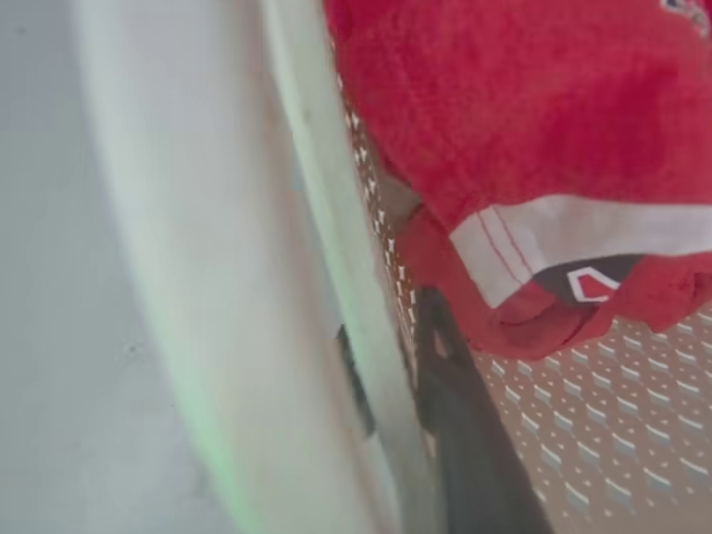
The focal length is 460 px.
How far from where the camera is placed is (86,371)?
24.4cm

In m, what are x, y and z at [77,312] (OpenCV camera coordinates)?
(-0.138, 0.023, 0.240)

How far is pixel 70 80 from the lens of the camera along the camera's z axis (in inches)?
8.80

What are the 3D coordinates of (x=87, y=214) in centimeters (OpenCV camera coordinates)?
(-12.8, -2.5, 23.2)

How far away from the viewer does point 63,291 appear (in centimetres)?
23.9

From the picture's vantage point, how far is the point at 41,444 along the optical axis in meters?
0.254

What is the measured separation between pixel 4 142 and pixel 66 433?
0.150 meters

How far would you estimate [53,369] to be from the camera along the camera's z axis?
24.5cm

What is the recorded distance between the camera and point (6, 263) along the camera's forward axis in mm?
242

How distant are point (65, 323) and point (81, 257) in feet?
0.117

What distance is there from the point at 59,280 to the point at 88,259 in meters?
0.020

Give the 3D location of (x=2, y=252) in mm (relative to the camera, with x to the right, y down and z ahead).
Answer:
(-175, -7, 241)

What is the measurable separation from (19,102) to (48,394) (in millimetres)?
145

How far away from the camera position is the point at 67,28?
21.8 cm

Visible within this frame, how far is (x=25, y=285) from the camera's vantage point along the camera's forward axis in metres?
0.242

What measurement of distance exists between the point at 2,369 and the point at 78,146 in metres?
0.122

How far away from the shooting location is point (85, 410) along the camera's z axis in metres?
0.248
